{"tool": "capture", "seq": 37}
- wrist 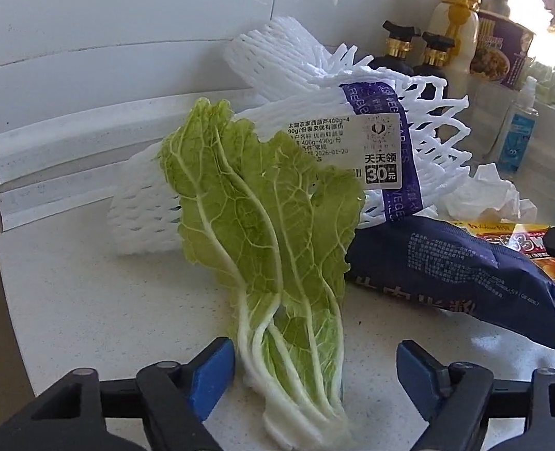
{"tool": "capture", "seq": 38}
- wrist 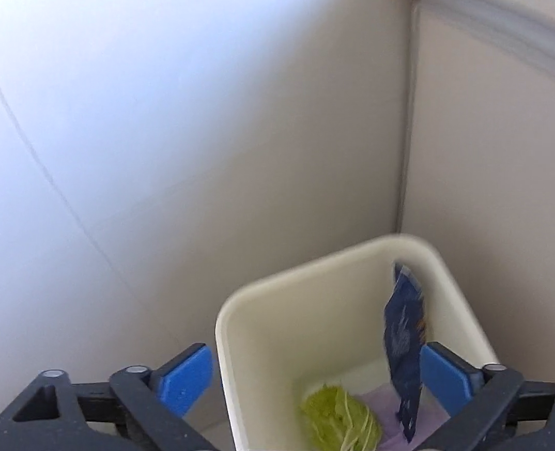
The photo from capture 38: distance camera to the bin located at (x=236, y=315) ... 0.329 m.
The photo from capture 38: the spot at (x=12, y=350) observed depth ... 0.308 m.
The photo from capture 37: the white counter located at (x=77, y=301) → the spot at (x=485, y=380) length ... 0.170 m.
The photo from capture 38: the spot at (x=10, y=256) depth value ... 0.256 m.
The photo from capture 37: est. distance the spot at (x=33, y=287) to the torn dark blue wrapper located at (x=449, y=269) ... 0.210 m.
